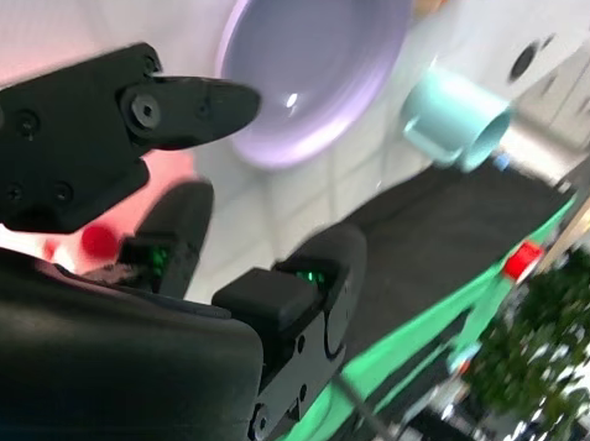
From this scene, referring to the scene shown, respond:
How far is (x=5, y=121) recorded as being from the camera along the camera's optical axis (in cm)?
7.0

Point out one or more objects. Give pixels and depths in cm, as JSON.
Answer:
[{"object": "plate", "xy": [322, 47], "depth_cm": 41.5}]

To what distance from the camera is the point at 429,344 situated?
3.615 feet

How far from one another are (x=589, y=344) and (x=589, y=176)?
2332 mm

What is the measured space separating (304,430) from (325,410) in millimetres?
56

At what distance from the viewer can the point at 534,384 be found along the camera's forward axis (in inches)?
145.87

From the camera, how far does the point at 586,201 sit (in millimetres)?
2057

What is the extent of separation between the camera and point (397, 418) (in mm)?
1299

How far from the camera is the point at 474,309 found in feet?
3.872

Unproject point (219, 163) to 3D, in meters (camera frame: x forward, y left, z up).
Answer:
(0.422, 0.066, 0.049)

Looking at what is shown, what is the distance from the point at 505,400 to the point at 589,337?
81.2 centimetres

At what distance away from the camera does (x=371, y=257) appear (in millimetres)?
980

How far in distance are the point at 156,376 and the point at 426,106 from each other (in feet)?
1.712

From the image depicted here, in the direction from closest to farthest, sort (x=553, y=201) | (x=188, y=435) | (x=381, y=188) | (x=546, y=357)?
(x=188, y=435) → (x=381, y=188) → (x=553, y=201) → (x=546, y=357)

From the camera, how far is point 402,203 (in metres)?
1.067

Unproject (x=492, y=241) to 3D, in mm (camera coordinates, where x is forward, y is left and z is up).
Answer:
(1038, -414, -44)

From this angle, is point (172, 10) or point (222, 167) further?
point (222, 167)

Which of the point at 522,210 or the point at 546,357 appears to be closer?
the point at 522,210
